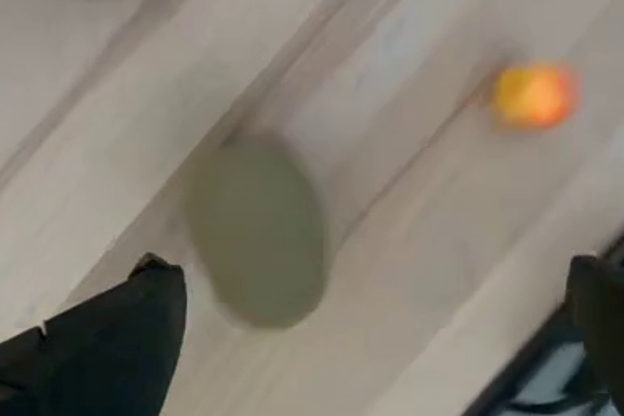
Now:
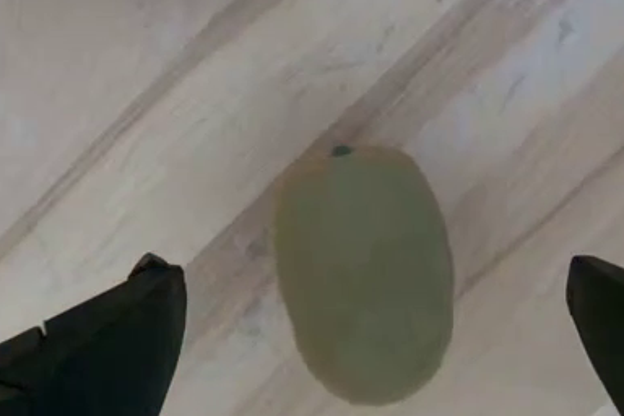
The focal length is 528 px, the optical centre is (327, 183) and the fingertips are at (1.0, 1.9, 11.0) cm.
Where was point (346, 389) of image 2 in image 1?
[258, 320]
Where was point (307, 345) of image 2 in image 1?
[225, 296]
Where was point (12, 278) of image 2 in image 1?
out of view
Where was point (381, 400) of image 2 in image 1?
[284, 325]
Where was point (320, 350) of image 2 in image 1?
[235, 297]
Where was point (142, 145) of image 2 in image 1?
[63, 146]
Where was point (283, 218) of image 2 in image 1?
[193, 201]
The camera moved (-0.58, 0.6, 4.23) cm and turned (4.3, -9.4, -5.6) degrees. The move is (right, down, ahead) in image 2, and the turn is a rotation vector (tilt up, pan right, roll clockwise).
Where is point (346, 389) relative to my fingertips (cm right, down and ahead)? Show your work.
Same point in image 1: (258, 320)
Lens distortion: small
Without the rotation = (258, 320) rotated by (-4.3, 9.4, 5.6) degrees = (329, 358)
Shift in y = 358 - 389 = -31 px
Pixels from centre = 358 - 183 = 175 px
Depth = (focal length * move down - pixels from centre * move ahead) / shift = (528 * 0.6 - 175 * 4.23) / (-31) = (316.8 - 740.25) / (-31) = -423.45 / (-31) = 13.7 cm
Right of the camera = (x - centre x) * depth / focal length = (346 - 327) * 13.7 / 528 = 0.5 cm
Down from the camera = (y - centre y) * depth / focal length = (389 - 183) * 13.7 / 528 = 5.3 cm
From the fingertips = (right, down, depth) - fingertips = (0.5, 5.3, 13.7) - (1.0, 1.9, 11.0) = (-0.5, 3.4, 2.7) cm
Between the fingers? no
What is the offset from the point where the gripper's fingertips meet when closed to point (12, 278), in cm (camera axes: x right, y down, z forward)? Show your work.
Same point in image 1: out of view, so can't triangulate
Estimated depth ≈ 16.7 cm
Right of the camera = (x - centre x) * depth / focal length = (12 - 327) * 16.7 / 528 = -10.0 cm
Down from the camera = (y - centre y) * depth / focal length = (278 - 183) * 16.7 / 528 = 3.0 cm
From the fingertips = (right, down, depth) - fingertips = (-10.0, 3.0, 16.7) - (1.0, 1.9, 11.0) = (-11.0, 1.1, 5.7) cm
Between the fingers? no
